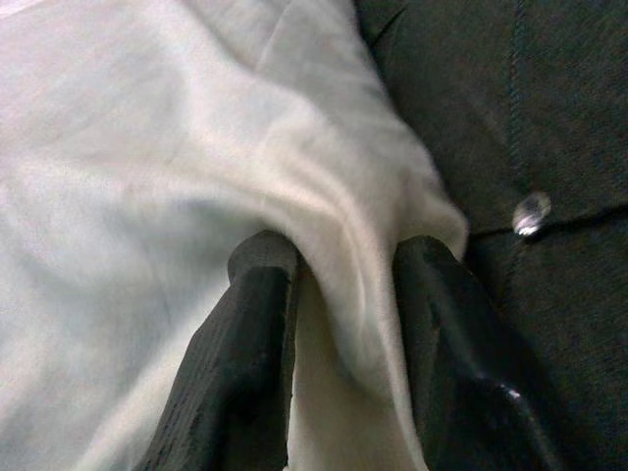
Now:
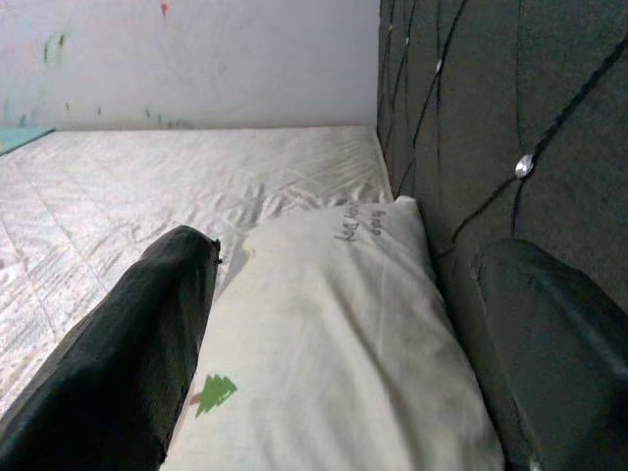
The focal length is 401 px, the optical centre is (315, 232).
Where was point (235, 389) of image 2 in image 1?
out of view
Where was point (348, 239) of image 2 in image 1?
out of view
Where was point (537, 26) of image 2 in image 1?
out of view
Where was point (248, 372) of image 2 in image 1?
out of view
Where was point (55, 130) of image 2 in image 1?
out of view
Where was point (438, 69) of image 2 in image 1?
out of view
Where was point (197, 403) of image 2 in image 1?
out of view
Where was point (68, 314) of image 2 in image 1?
out of view
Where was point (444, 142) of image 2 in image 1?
out of view
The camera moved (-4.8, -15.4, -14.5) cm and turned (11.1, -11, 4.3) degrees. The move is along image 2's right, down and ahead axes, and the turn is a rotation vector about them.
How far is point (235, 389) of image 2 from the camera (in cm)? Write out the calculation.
In image 1: out of view, so can't triangulate
Estimated depth ~ 35.2 cm
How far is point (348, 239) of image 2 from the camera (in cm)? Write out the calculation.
In image 1: out of view, so can't triangulate
Estimated depth ~ 51.5 cm
